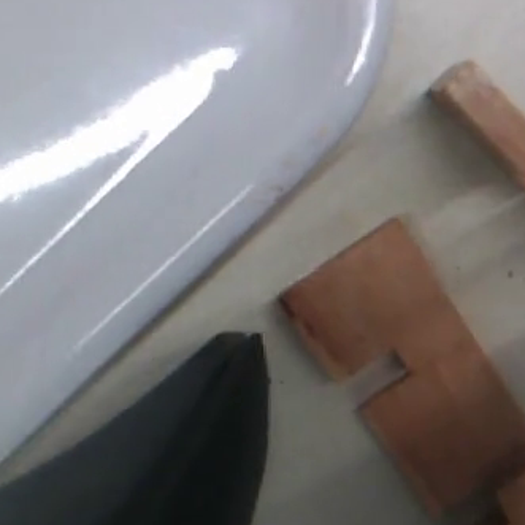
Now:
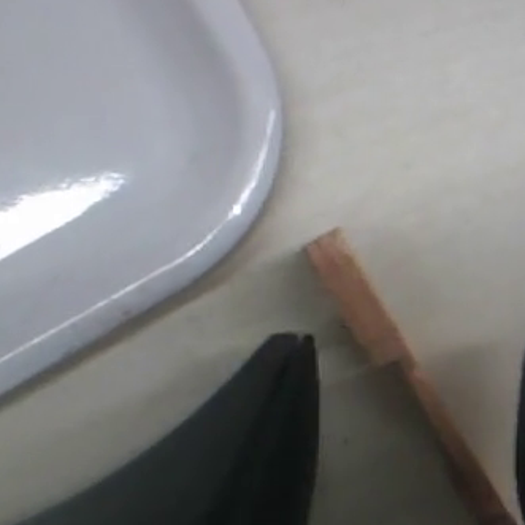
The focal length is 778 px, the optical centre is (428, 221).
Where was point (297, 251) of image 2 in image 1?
[426, 91]
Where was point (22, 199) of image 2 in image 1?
[138, 91]
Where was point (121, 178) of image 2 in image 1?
[232, 52]
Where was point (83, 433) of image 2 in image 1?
[263, 313]
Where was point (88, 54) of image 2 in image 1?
out of view
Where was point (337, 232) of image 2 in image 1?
[471, 64]
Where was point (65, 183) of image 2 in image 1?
[178, 69]
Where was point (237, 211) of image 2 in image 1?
[362, 60]
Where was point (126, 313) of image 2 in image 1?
[279, 188]
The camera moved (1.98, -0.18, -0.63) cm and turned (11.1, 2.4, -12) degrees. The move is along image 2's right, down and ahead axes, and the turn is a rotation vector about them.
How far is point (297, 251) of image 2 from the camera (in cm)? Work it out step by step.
Same point in image 1: (426, 91)
Lens distortion: small
With the camera's turn undone = (426, 91) rotated by (-11.1, -2.4, 12) degrees = (405, 241)
Disparity in x = 405 - 297 = 108 px
Pixels from centre = 405 - 428 = -23 px
Depth = (focal length × move right - pixels from centre × move ahead) / disparity = (778 × 1.98 - (-23) × (-0.63)) / 108 = (1540.44 - 14.49) / 108 = 1525.95 / 108 = 14.1 cm
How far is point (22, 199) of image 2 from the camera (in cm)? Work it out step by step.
Same point in image 1: (138, 91)
Lens distortion: too large to triangulate
Depth ≈ 13.4 cm
